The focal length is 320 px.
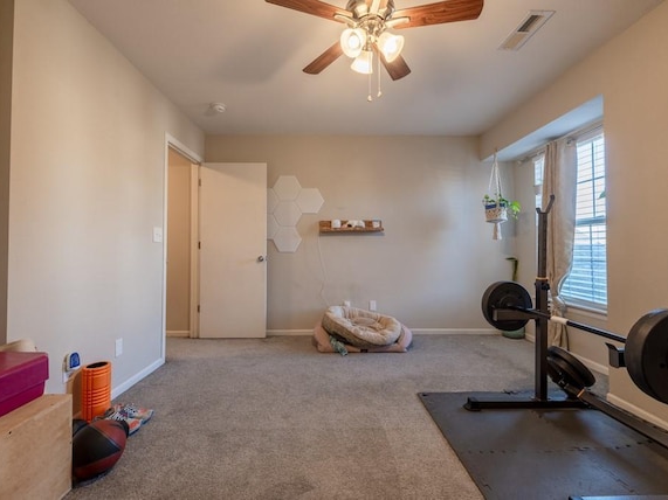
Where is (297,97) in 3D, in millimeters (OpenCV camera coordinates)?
(-346, -1450, 2996)

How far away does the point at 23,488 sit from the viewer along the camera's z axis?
113 centimetres

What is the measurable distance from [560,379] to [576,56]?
7.63 feet

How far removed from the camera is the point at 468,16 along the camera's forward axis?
159 centimetres

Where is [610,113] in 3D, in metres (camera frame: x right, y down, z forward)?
(1.91, -0.94, 2.21)

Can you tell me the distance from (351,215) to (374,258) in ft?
2.05

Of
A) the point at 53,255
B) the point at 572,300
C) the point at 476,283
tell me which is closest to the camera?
the point at 53,255

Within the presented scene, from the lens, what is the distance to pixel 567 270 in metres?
3.05

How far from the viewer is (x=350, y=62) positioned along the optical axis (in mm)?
2449

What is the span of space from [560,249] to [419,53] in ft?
7.41

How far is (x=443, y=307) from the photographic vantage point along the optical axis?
13.2ft

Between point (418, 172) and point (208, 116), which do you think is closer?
point (208, 116)

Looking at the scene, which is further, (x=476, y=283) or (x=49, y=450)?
(x=476, y=283)

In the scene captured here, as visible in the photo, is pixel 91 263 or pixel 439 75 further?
pixel 439 75

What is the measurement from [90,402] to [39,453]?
2.35 feet

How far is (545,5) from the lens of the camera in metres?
1.88

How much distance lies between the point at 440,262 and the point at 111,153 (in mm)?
3543

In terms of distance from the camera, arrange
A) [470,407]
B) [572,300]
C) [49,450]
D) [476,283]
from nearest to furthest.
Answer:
1. [49,450]
2. [470,407]
3. [572,300]
4. [476,283]

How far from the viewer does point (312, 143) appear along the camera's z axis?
13.1 feet

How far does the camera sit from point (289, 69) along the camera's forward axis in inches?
99.5

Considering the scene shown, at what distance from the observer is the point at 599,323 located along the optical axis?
9.25 feet

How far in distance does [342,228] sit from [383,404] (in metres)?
2.17

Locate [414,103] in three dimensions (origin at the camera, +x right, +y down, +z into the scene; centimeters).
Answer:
(80, -145, 314)
